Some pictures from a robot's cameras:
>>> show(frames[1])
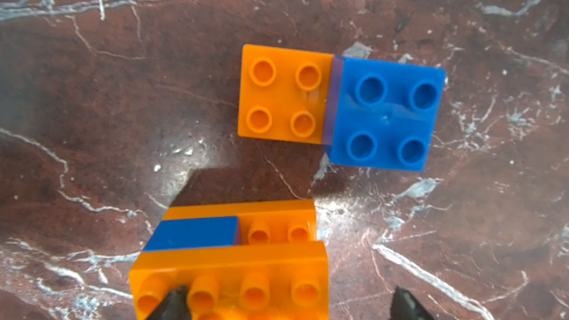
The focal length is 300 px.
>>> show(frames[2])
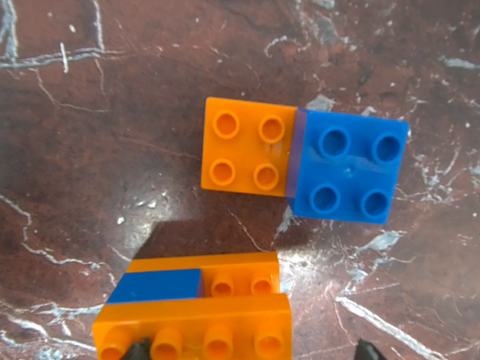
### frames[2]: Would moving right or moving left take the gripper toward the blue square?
right

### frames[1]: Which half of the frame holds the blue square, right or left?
right

